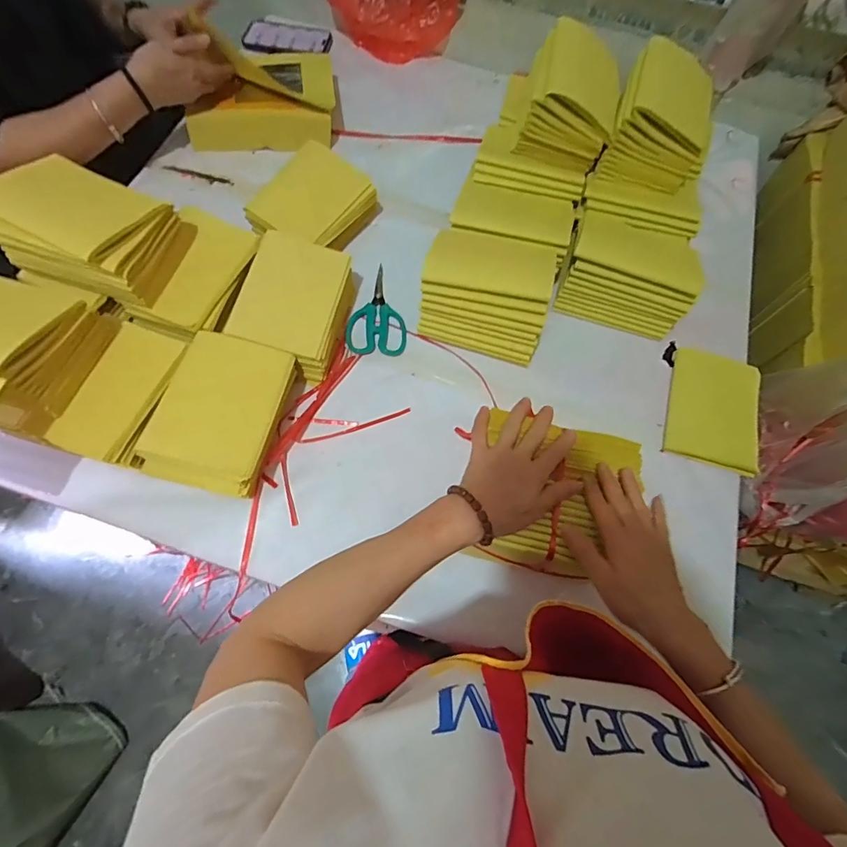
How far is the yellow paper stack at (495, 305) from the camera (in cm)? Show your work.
Endpoints: (420, 279), (548, 310)
Physical size ≈ 17.3 cm
Size in the image = √((548 - 420)² + (310 - 279)²) = 132 px
Focal length ≈ 450 px
Depth = focal length · physical size / size in the image = 450 · 17.3 / 132 = 59.0 cm
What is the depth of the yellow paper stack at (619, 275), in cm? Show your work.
Endpoints: (570, 259), (697, 299)
Physical size ≈ 18.3 cm
Size in the image = √((697 - 570)² + (299 - 259)²) = 133 px
Depth = focal length · physical size / size in the image = 450 · 18.3 / 133 = 61.9 cm
